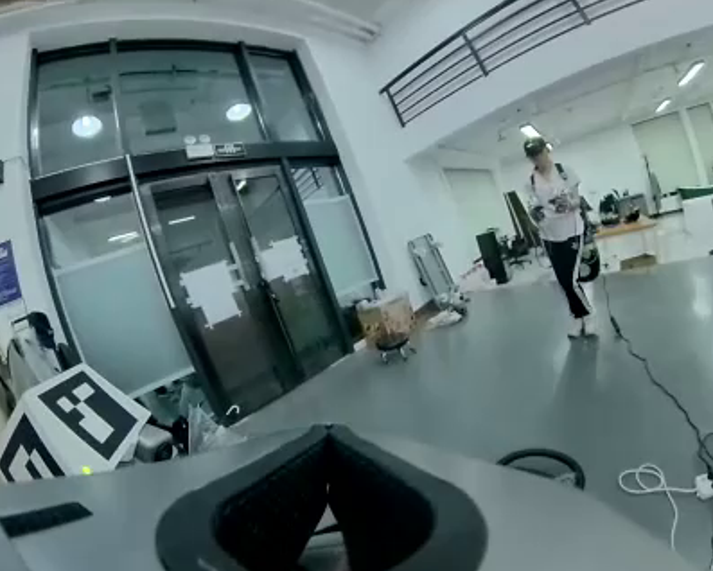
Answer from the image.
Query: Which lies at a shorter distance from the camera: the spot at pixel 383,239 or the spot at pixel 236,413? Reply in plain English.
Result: Of the spot at pixel 383,239 and the spot at pixel 236,413, the lower depth value goes to the spot at pixel 236,413.
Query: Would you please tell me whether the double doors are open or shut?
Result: They appear shut.
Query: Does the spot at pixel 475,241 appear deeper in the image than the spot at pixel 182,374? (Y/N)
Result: Y
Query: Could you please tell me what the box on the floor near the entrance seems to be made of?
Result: It seems to be made of cardboard.
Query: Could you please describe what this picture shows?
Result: A tilted wide-angle view shows a white-walled indoor space with a large dark-framed glass entrance, a person in a cap standing on a grey floor, and a dark gripper in the foreground.
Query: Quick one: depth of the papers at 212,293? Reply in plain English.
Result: The papers at 212,293 appears at a camera distance of 7.6 ft.
